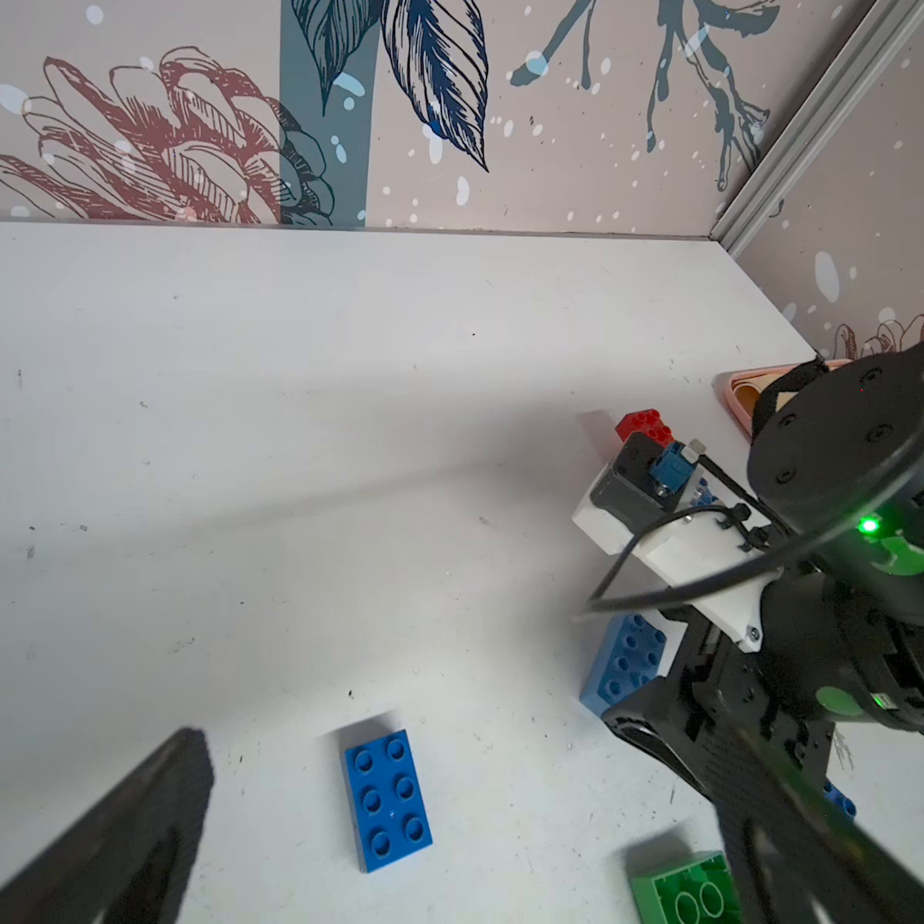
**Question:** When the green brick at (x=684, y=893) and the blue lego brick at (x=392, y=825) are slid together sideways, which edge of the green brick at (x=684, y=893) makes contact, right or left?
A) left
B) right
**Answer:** A) left

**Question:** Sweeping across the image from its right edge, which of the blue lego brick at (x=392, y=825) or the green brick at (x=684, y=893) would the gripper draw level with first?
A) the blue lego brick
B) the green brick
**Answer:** B) the green brick

